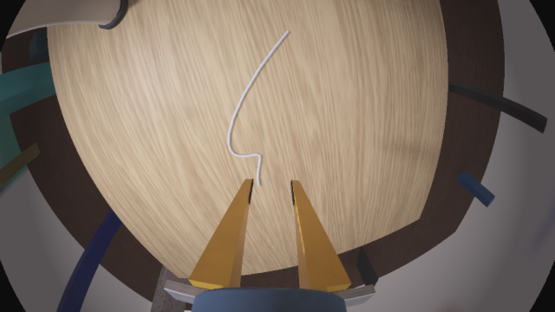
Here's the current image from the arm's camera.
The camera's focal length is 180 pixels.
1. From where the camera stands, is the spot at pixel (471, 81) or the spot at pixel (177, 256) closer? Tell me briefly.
The spot at pixel (177, 256) is nearer.
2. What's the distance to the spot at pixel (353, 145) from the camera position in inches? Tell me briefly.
Close to 16.4 inches.
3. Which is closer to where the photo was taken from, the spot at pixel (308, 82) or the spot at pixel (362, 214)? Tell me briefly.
It's the spot at pixel (308, 82).
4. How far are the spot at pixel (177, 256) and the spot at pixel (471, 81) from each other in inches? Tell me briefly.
I get 129.1 inches.
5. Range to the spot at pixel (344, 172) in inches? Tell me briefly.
It's roughly 17.7 inches from the lens.
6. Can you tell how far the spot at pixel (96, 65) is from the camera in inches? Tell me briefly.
Close to 9.6 inches.
